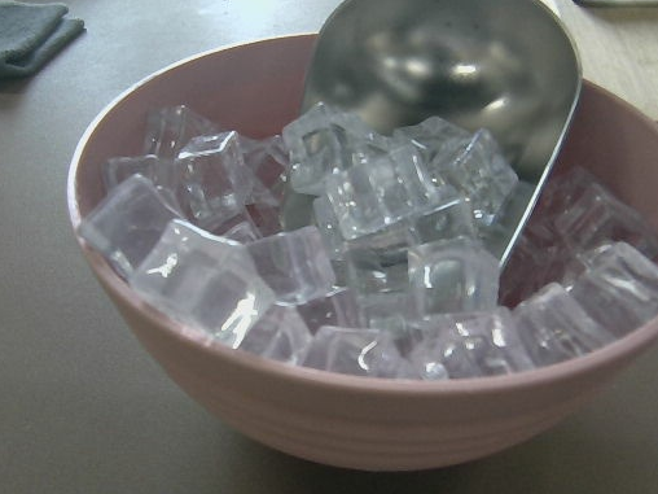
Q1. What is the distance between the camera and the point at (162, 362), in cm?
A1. 16.3 centimeters

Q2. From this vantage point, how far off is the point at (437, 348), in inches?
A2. 6.1 inches

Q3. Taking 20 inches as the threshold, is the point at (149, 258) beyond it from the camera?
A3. No

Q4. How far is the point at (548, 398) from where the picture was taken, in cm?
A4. 14.0 centimeters

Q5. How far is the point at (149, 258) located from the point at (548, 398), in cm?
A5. 10.5 centimeters

